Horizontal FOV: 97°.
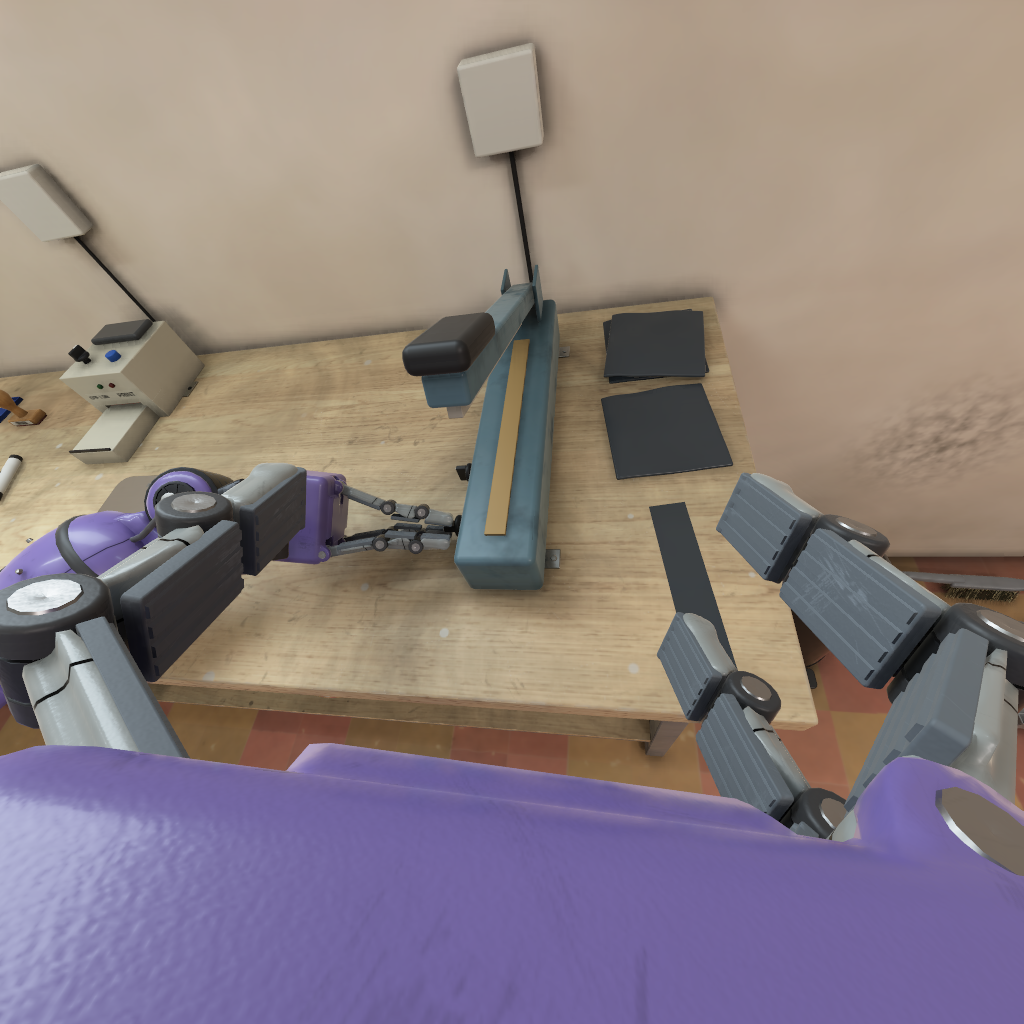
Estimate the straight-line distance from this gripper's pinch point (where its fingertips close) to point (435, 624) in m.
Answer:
0.37

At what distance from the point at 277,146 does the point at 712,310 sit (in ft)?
2.14

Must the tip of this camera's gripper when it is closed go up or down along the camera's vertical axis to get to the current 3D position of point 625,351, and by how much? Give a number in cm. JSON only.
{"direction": "up", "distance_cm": 23.9}

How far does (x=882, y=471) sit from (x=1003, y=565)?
603mm

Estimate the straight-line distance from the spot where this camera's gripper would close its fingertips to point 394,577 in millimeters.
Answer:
414

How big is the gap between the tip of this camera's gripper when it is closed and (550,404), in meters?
0.46

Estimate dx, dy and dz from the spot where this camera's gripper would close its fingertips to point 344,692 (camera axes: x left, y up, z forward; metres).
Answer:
(0.174, -0.180, 0.323)

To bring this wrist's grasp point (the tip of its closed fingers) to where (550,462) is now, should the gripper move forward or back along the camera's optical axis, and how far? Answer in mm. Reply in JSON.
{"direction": "forward", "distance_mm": 416}

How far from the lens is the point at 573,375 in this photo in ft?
2.19

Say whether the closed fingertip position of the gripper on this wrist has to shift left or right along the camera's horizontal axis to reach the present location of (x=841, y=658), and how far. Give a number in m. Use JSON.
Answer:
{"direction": "right", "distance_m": 0.069}

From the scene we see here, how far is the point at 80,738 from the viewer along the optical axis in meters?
0.06

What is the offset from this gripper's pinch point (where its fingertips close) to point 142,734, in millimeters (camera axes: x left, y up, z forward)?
(46, -20, -90)

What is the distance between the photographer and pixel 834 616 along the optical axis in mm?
95

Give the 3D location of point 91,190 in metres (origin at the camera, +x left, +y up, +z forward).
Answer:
(0.628, 0.480, 0.673)

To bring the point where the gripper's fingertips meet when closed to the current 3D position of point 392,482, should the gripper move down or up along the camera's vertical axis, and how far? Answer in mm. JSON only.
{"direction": "up", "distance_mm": 48}

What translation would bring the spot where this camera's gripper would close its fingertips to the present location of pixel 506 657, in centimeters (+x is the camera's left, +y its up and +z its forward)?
(0.5, -13.9, 30.7)

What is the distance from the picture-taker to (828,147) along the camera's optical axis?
0.55 m

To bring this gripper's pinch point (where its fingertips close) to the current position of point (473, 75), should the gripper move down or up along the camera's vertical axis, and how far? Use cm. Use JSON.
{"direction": "up", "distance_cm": 49.4}

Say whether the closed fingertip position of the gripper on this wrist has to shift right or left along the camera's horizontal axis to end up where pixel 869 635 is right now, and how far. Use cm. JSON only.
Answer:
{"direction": "right", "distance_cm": 7.0}

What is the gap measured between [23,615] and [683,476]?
54.4cm
